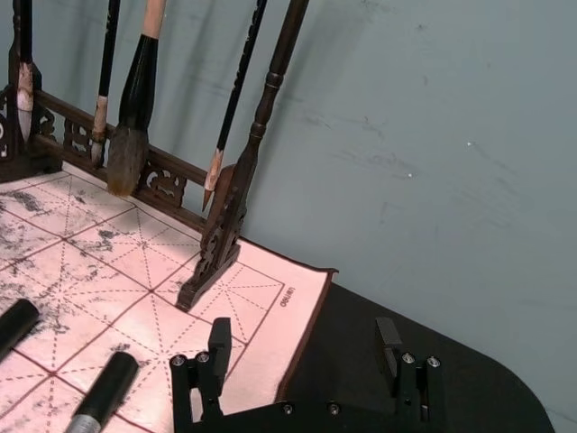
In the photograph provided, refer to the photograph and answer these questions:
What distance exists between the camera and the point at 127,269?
0.333 meters

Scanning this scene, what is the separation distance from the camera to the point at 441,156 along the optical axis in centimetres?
36.3

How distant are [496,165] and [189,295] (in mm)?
320

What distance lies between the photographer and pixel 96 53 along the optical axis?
427mm

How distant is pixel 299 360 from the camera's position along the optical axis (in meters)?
0.302

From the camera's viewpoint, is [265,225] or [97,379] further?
[265,225]

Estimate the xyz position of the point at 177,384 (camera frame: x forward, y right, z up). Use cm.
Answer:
(12.7, -3.9, -6.0)

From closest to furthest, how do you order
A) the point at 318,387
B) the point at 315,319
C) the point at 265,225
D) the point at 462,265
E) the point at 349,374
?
the point at 318,387 < the point at 349,374 < the point at 315,319 < the point at 462,265 < the point at 265,225

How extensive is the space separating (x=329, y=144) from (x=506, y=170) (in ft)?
0.586

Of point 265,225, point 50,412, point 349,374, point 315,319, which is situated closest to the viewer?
point 50,412

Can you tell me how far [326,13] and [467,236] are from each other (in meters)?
0.273

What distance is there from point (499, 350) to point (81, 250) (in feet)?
1.520

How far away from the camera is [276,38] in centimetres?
37.0

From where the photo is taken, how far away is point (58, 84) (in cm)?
45.4

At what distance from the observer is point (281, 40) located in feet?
0.838

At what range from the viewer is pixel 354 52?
354 mm

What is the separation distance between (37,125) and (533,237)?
525 millimetres

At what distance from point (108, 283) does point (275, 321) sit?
15.4 centimetres

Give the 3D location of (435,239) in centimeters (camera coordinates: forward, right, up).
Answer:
(39.0, 16.4, -2.5)

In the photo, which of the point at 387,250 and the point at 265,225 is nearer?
the point at 387,250

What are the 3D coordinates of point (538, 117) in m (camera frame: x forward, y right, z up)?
(0.329, 0.236, 0.093)

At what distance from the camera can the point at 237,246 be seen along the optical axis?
387 mm

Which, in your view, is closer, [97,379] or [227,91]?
[97,379]
